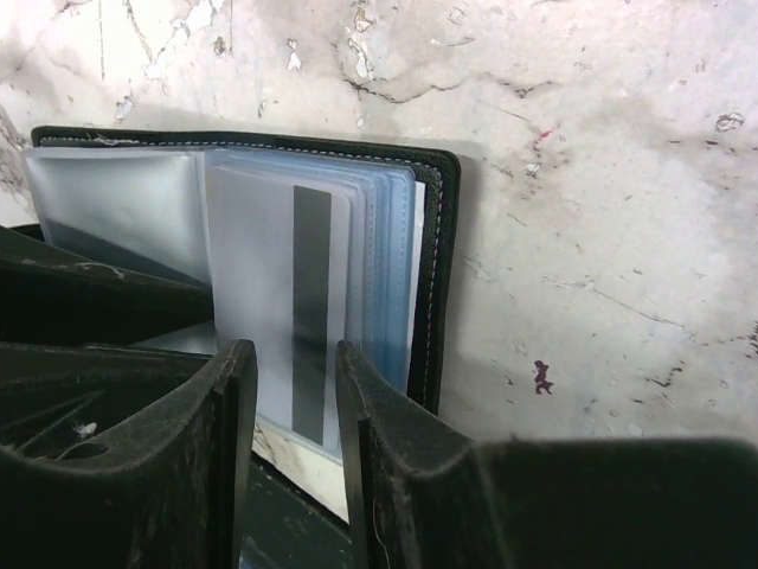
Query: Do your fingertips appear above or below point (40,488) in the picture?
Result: The fingertips appear above point (40,488) in the picture.
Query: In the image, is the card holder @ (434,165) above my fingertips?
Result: Yes.
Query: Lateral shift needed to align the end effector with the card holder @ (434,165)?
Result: Measured left/right from the fingertips, the card holder sits 3.5 cm to the right.
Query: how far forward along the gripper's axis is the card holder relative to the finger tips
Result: The approach-axis offset between the TCP and the card holder is 2.4 cm.
